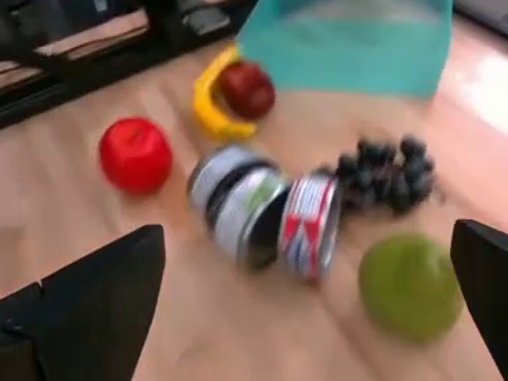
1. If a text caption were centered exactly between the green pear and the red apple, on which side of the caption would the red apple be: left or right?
left
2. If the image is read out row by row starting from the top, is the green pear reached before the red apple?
no
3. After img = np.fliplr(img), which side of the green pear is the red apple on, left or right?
right
